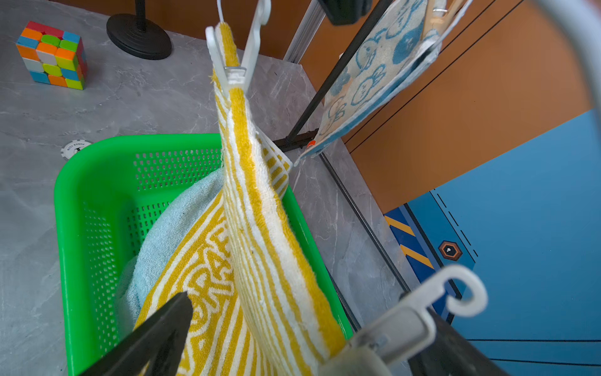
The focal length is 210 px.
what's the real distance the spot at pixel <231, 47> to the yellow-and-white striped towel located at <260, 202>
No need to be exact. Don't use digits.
Five inches

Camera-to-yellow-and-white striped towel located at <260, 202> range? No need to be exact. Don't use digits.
Five inches

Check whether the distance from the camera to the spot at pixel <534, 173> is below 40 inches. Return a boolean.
True

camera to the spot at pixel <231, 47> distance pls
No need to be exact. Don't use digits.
Six inches

